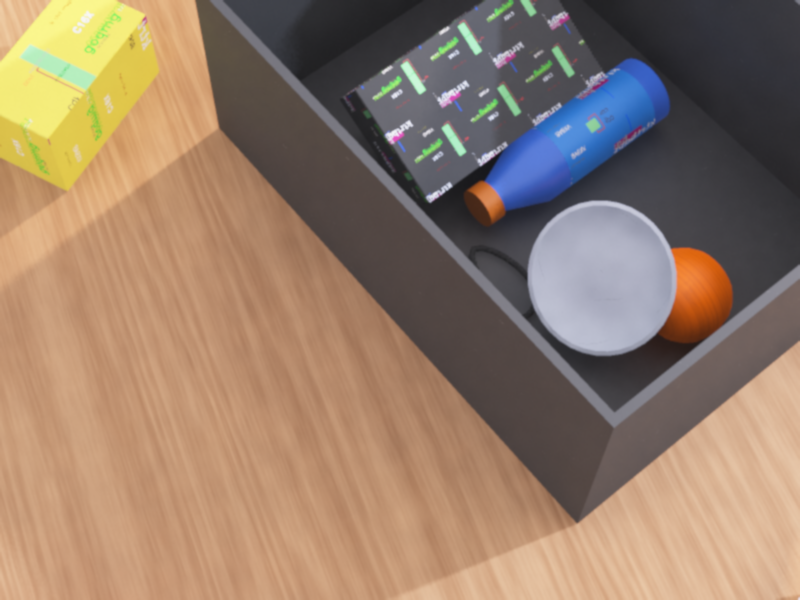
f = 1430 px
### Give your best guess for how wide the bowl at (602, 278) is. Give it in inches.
4.0 in

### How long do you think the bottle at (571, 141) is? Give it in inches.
6.7 in

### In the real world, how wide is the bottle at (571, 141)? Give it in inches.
2.0 in

